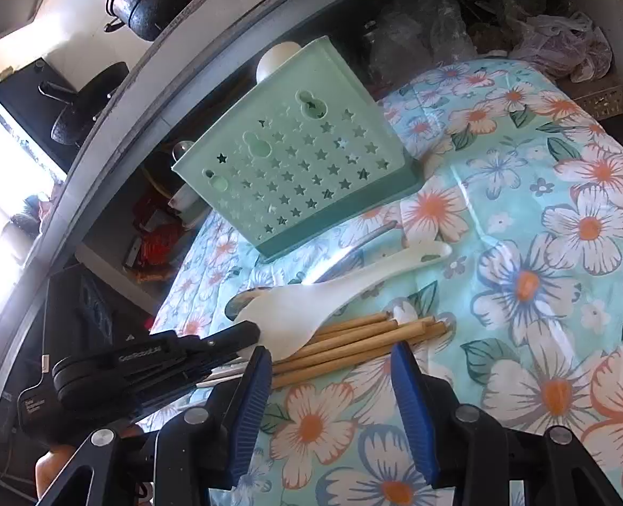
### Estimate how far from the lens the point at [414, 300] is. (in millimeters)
I'd say 192 millimeters.

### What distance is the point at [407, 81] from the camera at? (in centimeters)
Depth: 43.6 centimeters.

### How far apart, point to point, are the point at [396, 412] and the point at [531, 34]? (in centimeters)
Best guess: 63.3 centimeters.

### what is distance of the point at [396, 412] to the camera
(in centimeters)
The point at [396, 412] sits about 14.9 centimeters away.

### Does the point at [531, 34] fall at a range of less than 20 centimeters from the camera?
no

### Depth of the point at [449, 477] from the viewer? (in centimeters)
It's 5.8 centimeters away.

